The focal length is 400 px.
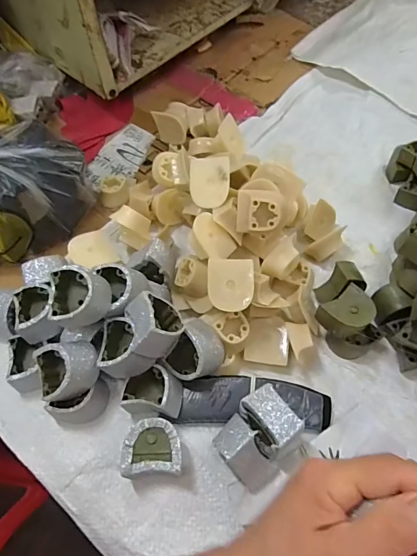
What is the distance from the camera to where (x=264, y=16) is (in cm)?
67.7

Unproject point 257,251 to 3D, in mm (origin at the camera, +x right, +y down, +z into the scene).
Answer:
(50, -27, 406)

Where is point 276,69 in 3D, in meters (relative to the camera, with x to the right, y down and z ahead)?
(0.107, -0.329, 0.623)

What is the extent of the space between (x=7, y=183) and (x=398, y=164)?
0.452 m

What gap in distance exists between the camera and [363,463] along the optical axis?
21.5cm

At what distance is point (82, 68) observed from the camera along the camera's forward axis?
53.8 cm

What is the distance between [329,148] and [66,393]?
1.465 feet

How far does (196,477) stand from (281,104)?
1.664 ft

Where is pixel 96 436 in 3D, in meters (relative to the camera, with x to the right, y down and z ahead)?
(-0.103, 0.146, 0.365)

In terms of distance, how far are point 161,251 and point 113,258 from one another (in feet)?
0.240

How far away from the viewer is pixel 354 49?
64.1cm

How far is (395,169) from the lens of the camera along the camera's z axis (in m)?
0.494

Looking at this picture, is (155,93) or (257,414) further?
(155,93)

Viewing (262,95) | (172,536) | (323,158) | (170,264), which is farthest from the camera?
(262,95)

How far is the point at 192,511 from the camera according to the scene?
1.092ft

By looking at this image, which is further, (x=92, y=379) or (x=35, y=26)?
(x=35, y=26)

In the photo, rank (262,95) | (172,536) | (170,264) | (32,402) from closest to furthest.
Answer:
(172,536), (32,402), (170,264), (262,95)

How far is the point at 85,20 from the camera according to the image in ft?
1.499

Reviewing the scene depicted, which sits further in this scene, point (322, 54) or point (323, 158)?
point (322, 54)

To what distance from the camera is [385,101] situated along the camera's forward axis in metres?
0.576

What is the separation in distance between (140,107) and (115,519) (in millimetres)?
511

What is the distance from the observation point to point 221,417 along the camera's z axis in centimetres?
36.5

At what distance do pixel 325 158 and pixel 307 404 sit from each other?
331mm
